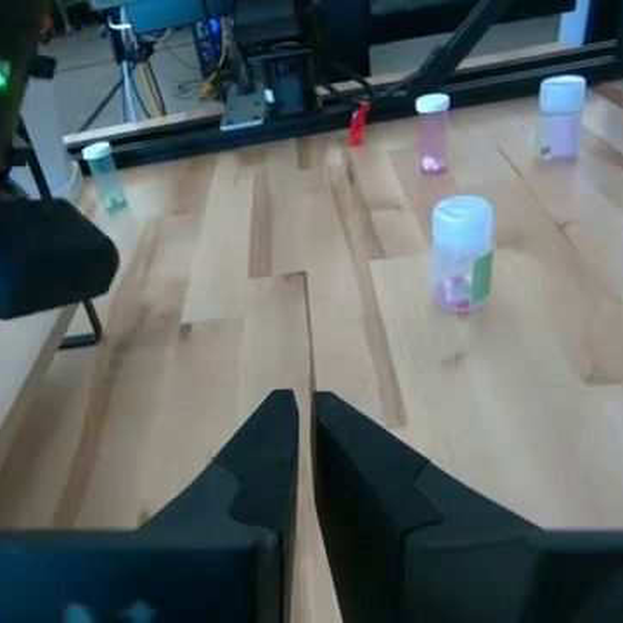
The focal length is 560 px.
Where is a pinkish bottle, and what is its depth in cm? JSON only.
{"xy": [433, 102], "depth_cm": 46.4}
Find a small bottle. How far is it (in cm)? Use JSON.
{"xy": [464, 213], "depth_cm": 30.8}
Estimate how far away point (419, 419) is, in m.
0.277
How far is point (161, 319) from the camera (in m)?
0.390
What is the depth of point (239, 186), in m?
0.549
